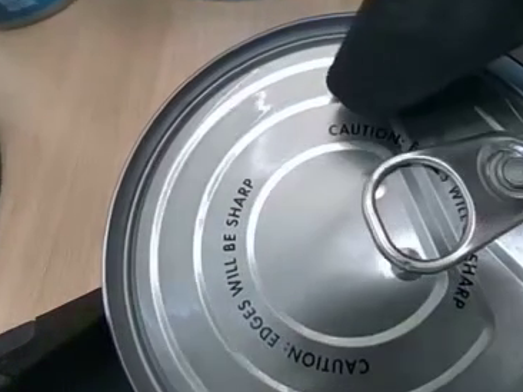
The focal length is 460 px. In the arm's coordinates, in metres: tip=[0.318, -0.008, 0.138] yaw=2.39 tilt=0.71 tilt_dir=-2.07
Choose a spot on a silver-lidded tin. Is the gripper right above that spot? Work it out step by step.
Silver-lidded tin: pixel (309, 344)
Going straight down, the gripper lands at: (351, 281)
Offset right in the picture ~ -0.003 m
Offset up in the picture ~ -0.015 m
Picture right, in the arm's axes = (cos(yaw), sin(yaw)) = (cos(2.39), sin(2.39)) = (-0.731, 0.683)
Picture up, in the arm's axes = (-sin(yaw), cos(yaw)) = (-0.683, -0.731)
Move = offset right * picture right + offset up * picture up = -0.003 * (-0.731, 0.683) + (-0.015) * (-0.683, -0.731) = (0.012, 0.009) m
New position = tip + move = (0.318, -0.008) + (0.012, 0.009) = (0.330, 0.001) m
Distance to move = sqrt(0.012**2 + 0.009**2) = 0.015 m
Lined up (within 0.02 m)? 0.015 < 0.02, so yes
